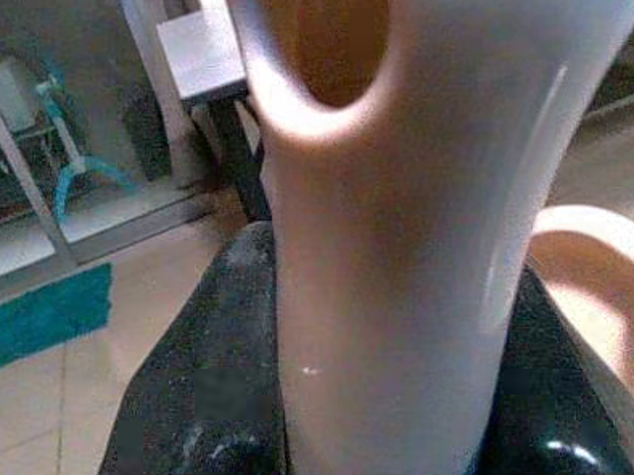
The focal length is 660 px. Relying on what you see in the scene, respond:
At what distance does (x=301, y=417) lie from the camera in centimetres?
6.3

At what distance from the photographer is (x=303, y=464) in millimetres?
65

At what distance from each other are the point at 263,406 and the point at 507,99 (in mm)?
33

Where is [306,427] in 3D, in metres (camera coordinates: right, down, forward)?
(-0.001, 0.018, 0.063)

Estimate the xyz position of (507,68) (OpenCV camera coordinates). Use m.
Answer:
(0.014, -0.013, 0.049)

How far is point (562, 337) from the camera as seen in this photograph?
6.2cm

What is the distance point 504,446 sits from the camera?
58mm

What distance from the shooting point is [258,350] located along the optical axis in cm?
6.2

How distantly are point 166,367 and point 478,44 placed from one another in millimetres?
41

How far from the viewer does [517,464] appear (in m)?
0.057

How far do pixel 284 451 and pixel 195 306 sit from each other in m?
0.019

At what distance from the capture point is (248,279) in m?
0.069

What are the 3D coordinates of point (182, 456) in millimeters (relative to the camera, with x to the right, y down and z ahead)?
(-11, 18, 56)

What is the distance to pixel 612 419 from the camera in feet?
0.188

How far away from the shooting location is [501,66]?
49 mm
